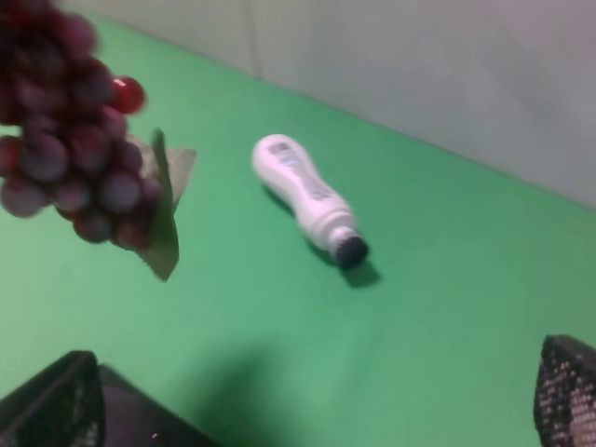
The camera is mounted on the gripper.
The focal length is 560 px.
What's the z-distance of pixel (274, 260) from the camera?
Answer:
45.1 cm
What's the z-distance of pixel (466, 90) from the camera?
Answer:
48.1 cm
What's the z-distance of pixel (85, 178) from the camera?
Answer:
22.4 cm
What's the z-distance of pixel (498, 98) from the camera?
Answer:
46.6 cm
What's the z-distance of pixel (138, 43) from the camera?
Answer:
71.5 cm
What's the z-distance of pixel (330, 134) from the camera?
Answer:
55.9 cm
